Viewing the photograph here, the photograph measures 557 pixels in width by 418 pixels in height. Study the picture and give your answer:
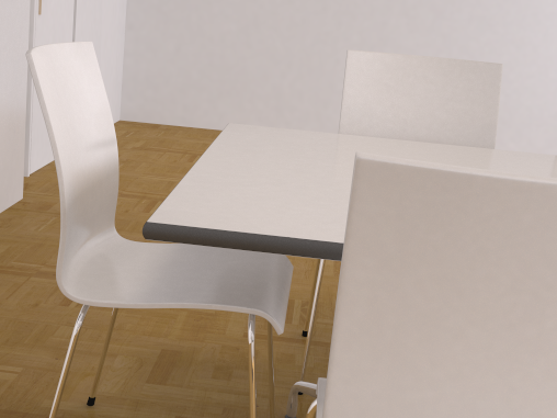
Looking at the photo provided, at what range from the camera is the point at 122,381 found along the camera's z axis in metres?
2.67

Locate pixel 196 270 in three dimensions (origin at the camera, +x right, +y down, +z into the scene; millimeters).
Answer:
(-178, 134, 2109)

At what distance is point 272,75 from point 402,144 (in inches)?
194

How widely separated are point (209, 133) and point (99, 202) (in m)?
5.12

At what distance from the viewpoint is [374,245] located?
1074 millimetres

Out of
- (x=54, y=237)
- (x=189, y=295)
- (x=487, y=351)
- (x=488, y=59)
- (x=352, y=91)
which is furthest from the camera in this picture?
(x=488, y=59)

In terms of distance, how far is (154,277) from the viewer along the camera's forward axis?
6.78 ft

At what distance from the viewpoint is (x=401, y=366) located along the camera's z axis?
3.73ft

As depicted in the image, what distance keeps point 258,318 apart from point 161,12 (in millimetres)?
4539

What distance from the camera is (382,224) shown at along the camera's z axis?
1.06 meters

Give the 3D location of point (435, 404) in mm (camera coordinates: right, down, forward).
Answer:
(183, 227, 1143)

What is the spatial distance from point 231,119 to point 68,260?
18.2ft

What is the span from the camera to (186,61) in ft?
24.4

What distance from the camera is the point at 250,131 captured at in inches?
101

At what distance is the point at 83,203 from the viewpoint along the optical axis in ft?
6.91

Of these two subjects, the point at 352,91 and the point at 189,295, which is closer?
the point at 189,295

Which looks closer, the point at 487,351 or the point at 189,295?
the point at 487,351

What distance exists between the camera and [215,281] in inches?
80.0

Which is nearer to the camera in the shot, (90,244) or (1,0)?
(90,244)

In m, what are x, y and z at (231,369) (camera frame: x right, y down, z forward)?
(-0.14, 0.47, 2.84)

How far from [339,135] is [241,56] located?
4886 millimetres

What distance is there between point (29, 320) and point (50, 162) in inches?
106

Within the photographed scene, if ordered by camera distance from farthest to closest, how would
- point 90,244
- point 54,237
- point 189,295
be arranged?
point 54,237 → point 90,244 → point 189,295
